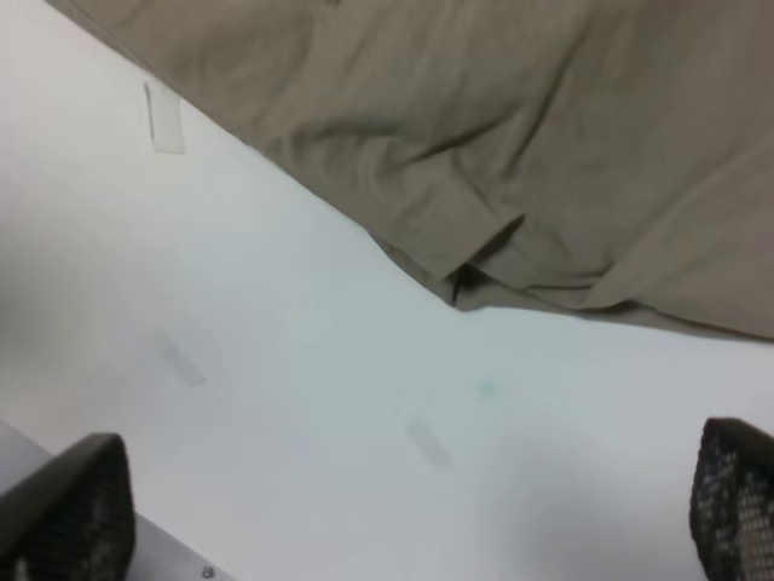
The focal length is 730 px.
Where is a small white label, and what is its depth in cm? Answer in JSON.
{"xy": [165, 121], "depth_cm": 31.3}
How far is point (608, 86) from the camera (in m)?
0.289
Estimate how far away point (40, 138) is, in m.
0.320
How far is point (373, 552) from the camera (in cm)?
35.4
